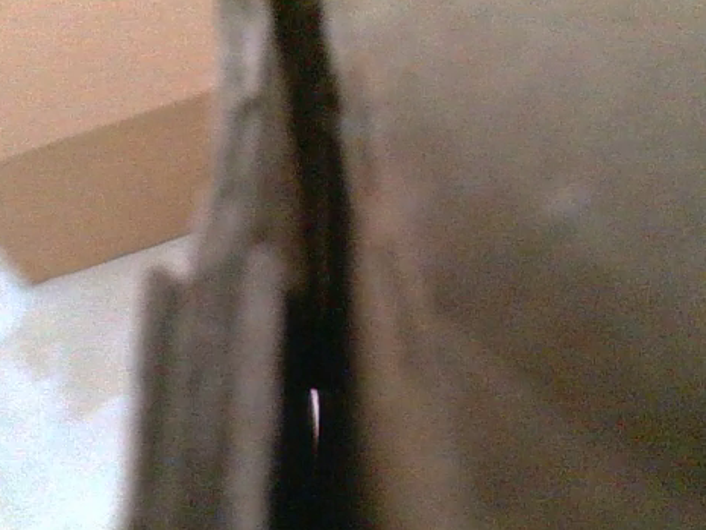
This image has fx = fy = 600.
The sideways correction needed to align the end effector with the box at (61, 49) is 7.2cm to the left.
Looking through the camera, the box is about 16.6cm away.
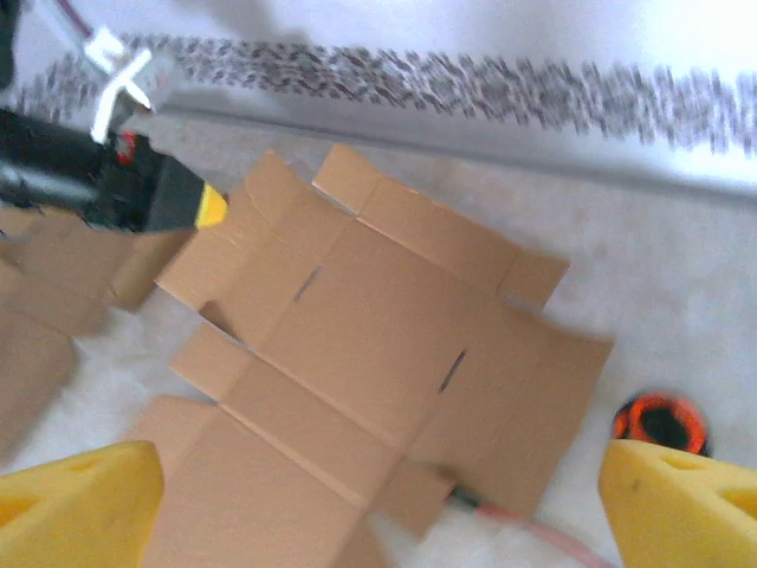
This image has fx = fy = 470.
The sideways correction needed to align the end effector with the box at (374, 373) is 0.3cm to the left.
Looking through the camera, the box at (374, 373) is about 39.2cm away.
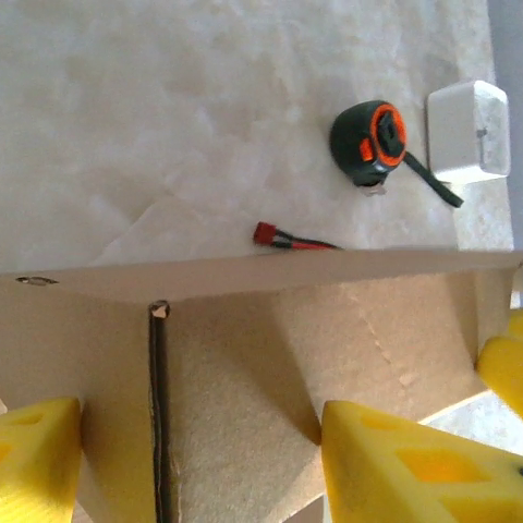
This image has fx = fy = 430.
The sideways correction needed to align the end effector with the tape measure is 11.7cm to the right.
Looking through the camera, the white block is about 38.0cm away.
